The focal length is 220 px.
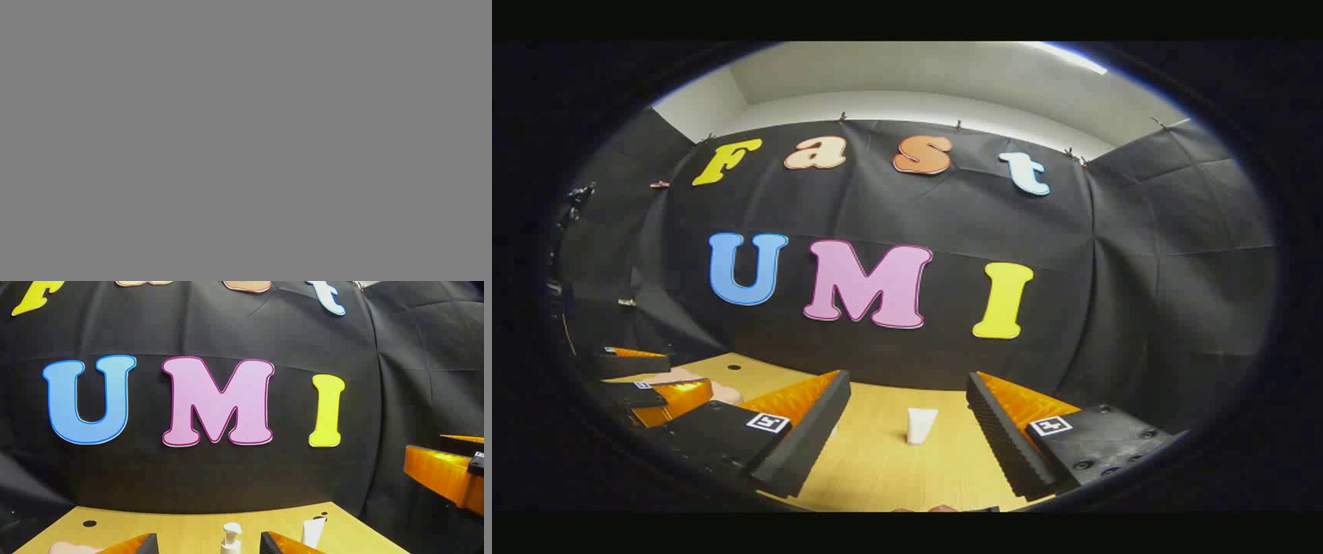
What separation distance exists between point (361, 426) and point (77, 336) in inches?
46.50

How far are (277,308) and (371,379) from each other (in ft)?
1.737

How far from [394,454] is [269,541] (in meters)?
1.036

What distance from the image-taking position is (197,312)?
0.670 meters

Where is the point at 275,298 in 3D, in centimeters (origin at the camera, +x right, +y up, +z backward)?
(14.9, 54.1, -75.3)

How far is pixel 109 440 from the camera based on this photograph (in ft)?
1.963

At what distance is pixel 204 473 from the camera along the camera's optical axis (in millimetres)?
706

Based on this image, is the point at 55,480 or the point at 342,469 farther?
the point at 342,469

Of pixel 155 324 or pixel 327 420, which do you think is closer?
pixel 155 324

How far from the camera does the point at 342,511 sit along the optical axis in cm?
76.8

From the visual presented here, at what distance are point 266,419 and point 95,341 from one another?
0.652m

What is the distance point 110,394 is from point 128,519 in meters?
0.510

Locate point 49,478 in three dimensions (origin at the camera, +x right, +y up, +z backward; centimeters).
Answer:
(-72.3, -24.6, -55.8)

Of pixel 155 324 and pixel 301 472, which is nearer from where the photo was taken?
pixel 155 324

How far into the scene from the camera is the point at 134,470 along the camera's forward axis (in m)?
0.646

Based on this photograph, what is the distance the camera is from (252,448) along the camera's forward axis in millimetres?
735

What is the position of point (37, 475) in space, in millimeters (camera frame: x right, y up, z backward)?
(-790, -234, -537)

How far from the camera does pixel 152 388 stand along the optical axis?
63.9 centimetres

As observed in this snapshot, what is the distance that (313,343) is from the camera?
0.786 metres

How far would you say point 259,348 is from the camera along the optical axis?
72.7 centimetres

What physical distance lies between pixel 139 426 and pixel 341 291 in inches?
45.96
